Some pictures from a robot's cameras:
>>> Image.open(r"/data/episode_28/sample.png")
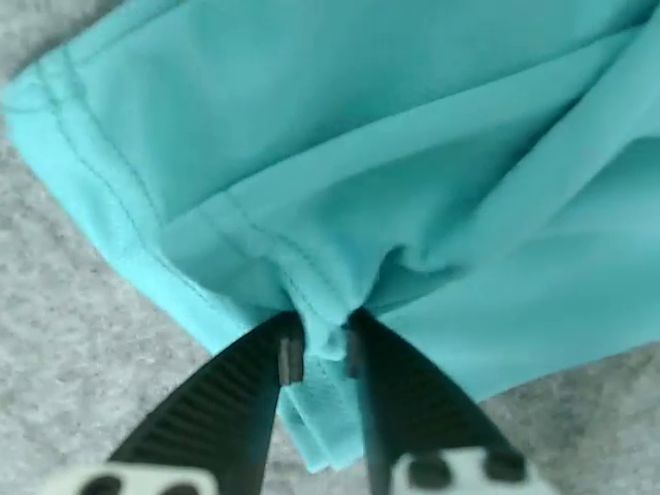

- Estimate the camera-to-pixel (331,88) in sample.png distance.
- 3.8 inches
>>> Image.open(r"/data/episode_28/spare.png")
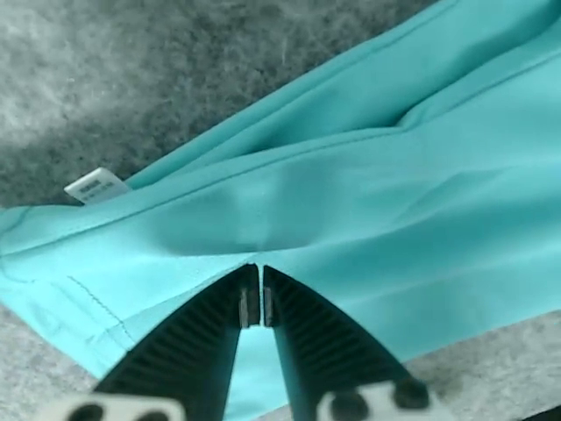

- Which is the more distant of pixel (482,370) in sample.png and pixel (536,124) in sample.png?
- pixel (482,370) in sample.png
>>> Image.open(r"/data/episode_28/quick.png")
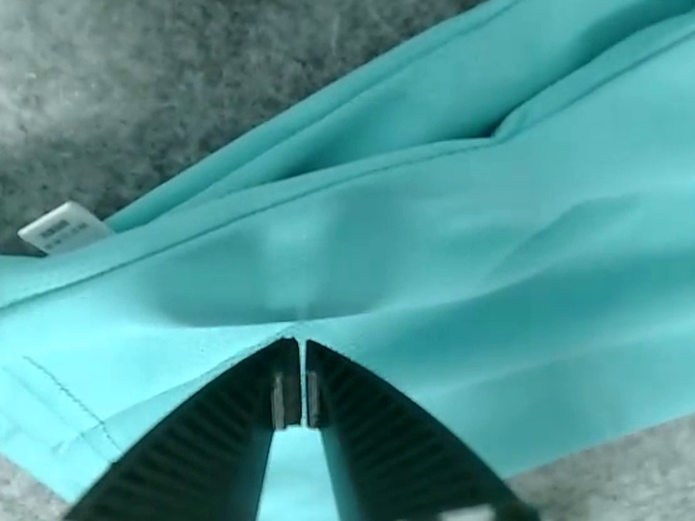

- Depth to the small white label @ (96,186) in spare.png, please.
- 5.0 inches
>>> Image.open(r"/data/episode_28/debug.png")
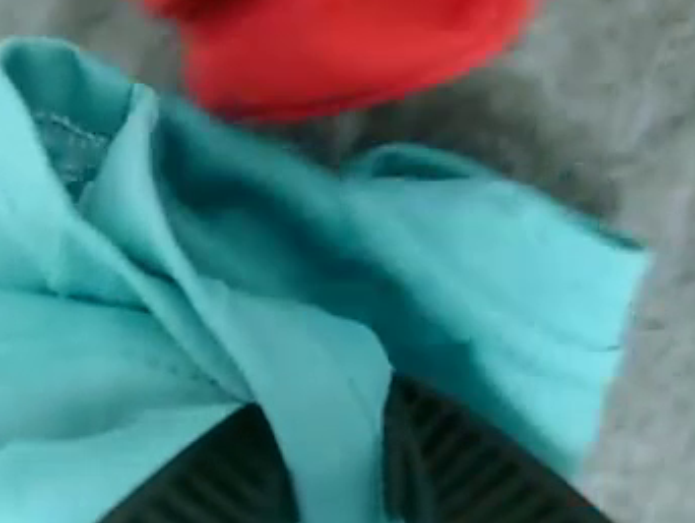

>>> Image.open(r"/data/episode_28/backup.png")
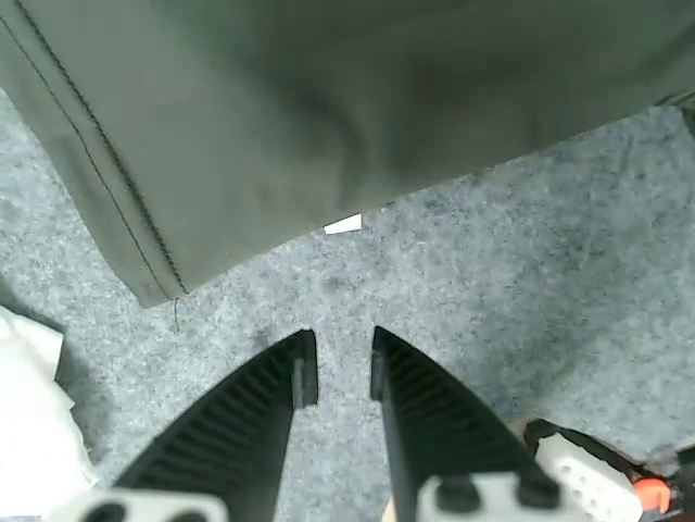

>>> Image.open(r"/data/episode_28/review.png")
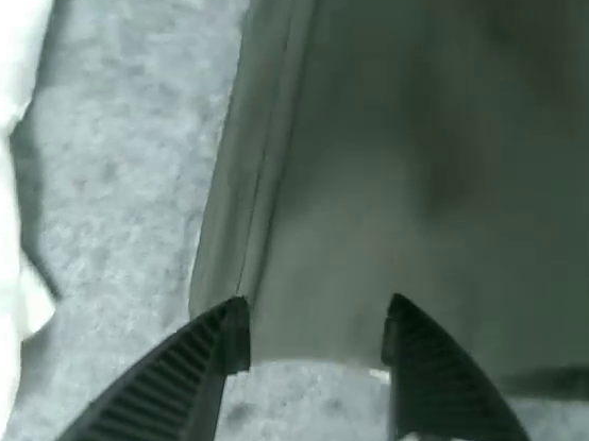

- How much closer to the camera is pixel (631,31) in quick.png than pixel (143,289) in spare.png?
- 1.5 inches
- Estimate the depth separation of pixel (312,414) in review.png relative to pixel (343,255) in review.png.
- 1.4 inches
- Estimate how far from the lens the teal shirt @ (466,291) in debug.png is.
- 5.5 inches
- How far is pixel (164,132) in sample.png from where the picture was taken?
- 3.8 inches
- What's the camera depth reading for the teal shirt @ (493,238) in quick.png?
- 5.0 inches
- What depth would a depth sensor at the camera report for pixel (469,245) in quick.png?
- 5.0 inches
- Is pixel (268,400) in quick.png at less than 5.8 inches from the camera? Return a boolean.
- true
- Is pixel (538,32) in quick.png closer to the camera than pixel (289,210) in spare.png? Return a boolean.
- true
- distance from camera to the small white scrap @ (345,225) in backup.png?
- 7.4 inches
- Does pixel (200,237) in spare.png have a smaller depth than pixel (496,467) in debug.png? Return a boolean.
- false
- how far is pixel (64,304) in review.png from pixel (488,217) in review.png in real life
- 5.9 inches
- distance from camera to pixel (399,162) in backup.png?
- 7.0 inches
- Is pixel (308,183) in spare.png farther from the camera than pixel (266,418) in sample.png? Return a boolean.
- true
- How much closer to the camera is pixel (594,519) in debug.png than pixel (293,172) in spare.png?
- 0.8 inches
